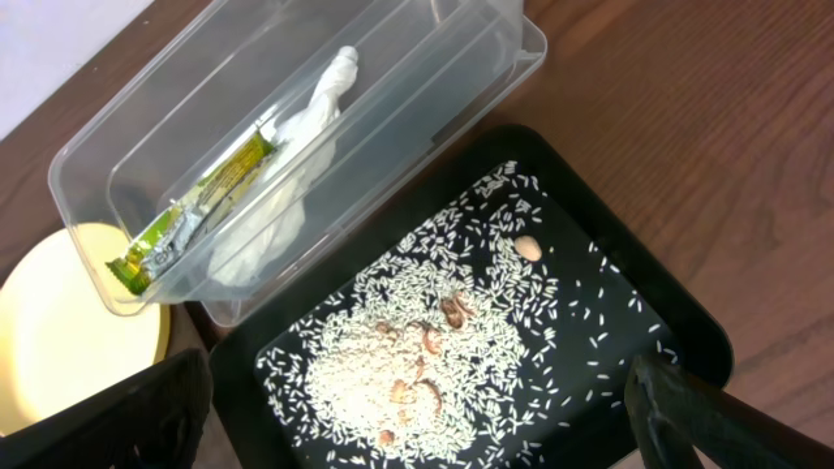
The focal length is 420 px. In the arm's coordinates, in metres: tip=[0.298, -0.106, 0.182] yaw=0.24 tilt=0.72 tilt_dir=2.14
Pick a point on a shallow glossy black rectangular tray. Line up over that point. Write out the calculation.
Shallow glossy black rectangular tray: at (589, 444)
Spot straight below the gripper: (493, 356)
Error right in the picture ≈ 0.054 m
Error up in the picture ≈ -0.048 m
Picture right, in the arm's axes = (cos(yaw), sin(yaw)) = (cos(0.24), sin(0.24)) = (0.971, 0.238)
Picture up, in the arm's axes = (-sin(yaw), cos(yaw)) = (-0.238, 0.971)
Move = error right * picture right + error up * picture up = 0.054 * (0.971, 0.238) + (-0.048) * (-0.238, 0.971) = (0.064, -0.034) m
New position = tip + move = (0.298, -0.106) + (0.064, -0.034) = (0.362, -0.140) m
Distance to move = sqrt(0.064^2 + (-0.034)^2) = 0.072 m
Lined up already (within 0.02 m)? 0.072 >= 0.02, so no
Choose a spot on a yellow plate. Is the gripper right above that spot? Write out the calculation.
Yellow plate: at (73, 347)
Spot straight below the gripper: (493, 356)
Error right in the picture ≈ -0.352 m
Error up in the picture ≈ 0.000 m
Picture right, in the arm's axes = (cos(yaw), sin(yaw)) = (cos(0.24), sin(0.24)) = (0.971, 0.238)
Picture up, in the arm's axes = (-sin(yaw), cos(yaw)) = (-0.238, 0.971)
Move = error right * picture right + error up * picture up = -0.352 * (0.971, 0.238) + 0.000 * (-0.238, 0.971) = (-0.342, -0.084) m
New position = tip + move = (0.298, -0.106) + (-0.342, -0.084) = (-0.044, -0.190) m
Distance to move = sqrt((-0.342)^2 + (-0.084)^2) = 0.352 m
Lined up (within 0.02 m)? 0.352 >= 0.02, so no
